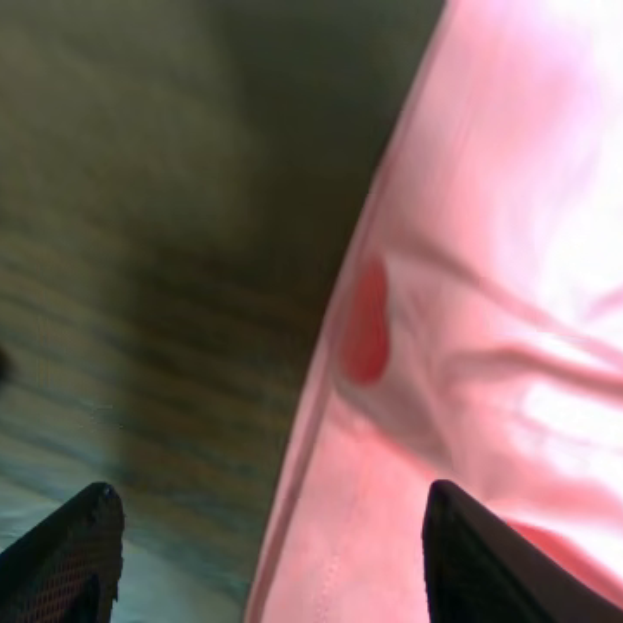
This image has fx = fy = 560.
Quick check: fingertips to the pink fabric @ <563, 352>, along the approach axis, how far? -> 0.079m
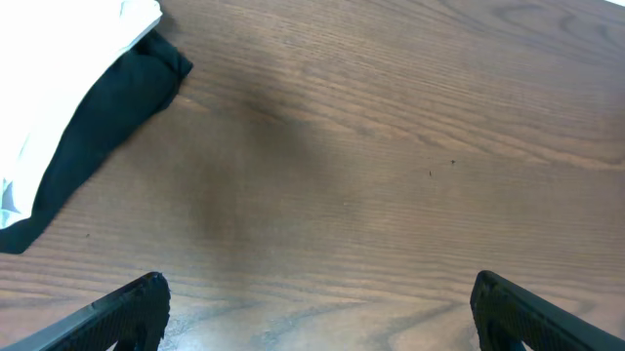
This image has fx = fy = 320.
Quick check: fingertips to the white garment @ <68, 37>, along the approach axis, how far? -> 0.180m
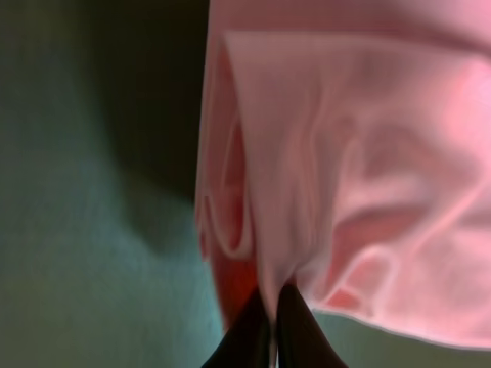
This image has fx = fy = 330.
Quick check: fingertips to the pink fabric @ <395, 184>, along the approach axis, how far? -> 0.023m
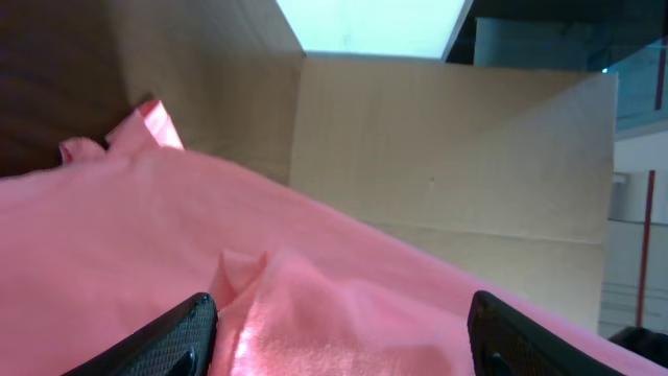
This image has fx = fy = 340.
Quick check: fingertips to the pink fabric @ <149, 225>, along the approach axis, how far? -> 0.093m
